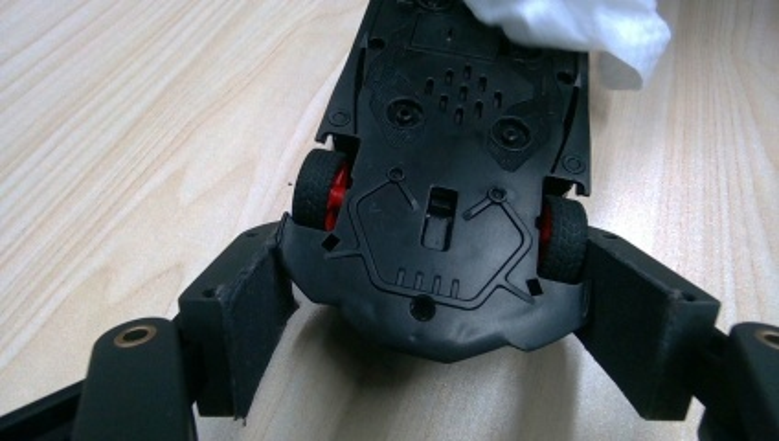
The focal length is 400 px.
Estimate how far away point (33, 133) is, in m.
0.151
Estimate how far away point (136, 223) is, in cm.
12.9
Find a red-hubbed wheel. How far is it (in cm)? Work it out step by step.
Pixel: (322, 188)
Opposite edges: (313, 226), (328, 152)
Apparent span = √((328 − 313)² + (226 − 152)²) = 76 px
Actual span ≈ 1.6 cm
Depth = focal length × actual span ÷ apparent span = 400 × 1.6 ÷ 76 = 8.4 cm
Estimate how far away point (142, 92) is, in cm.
15.9
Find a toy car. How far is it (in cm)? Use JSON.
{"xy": [441, 184], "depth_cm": 8.2}
